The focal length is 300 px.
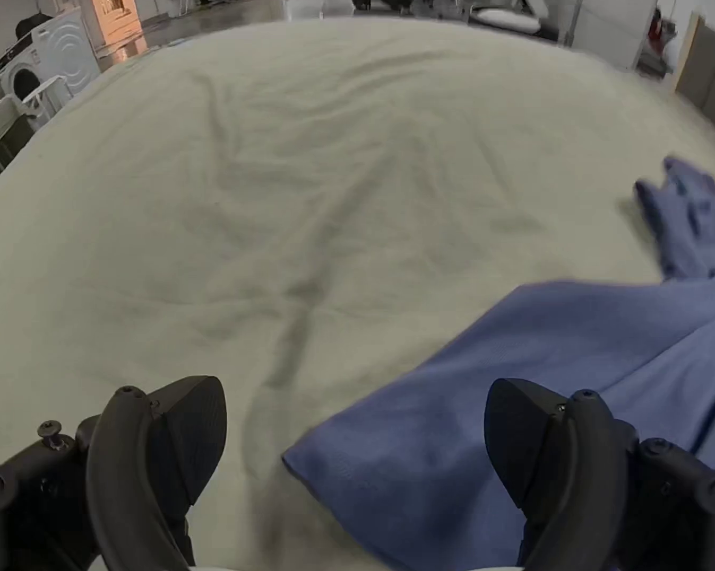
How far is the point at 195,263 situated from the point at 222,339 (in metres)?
0.06

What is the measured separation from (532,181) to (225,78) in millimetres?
396

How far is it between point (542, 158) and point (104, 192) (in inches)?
15.78

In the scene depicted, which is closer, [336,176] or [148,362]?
[148,362]

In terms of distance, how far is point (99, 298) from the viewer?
0.15 metres

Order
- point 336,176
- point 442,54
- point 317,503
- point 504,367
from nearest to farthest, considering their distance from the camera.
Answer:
point 317,503
point 504,367
point 336,176
point 442,54

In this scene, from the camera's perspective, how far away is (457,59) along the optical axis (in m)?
0.35

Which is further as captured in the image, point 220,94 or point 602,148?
point 220,94

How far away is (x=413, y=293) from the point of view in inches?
6.03

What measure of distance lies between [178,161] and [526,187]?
290 mm

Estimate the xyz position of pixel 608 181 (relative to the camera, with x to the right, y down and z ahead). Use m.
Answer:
(0.237, -0.088, 0.207)

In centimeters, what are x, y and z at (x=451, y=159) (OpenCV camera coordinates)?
(7.4, -9.6, 21.2)

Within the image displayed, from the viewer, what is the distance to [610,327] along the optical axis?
0.13 m

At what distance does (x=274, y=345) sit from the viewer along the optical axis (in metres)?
0.14

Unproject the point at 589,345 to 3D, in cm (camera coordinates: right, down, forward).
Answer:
(12.5, 3.7, 13.2)

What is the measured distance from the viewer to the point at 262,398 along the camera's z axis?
12.6 cm

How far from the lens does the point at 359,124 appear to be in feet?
0.78

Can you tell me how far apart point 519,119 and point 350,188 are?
21.5 cm

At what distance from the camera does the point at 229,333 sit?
142mm

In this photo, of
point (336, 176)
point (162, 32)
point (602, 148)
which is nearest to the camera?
point (336, 176)

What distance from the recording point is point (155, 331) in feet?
0.46

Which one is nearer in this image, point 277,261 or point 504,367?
point 504,367

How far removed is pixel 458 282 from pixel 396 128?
157mm
